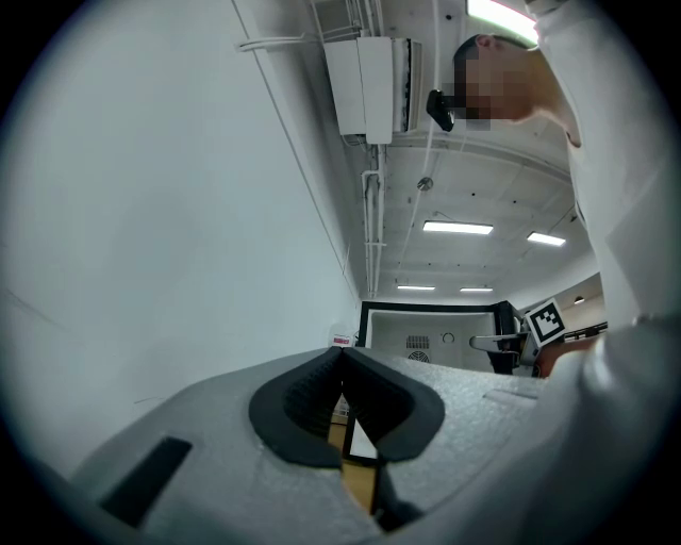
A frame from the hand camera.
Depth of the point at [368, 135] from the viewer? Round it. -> 126 cm, roughly.
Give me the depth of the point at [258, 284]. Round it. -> It's roughly 71 cm from the lens.
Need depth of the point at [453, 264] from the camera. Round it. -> I'd say 446 cm.
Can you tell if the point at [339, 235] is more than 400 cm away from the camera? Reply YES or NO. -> NO
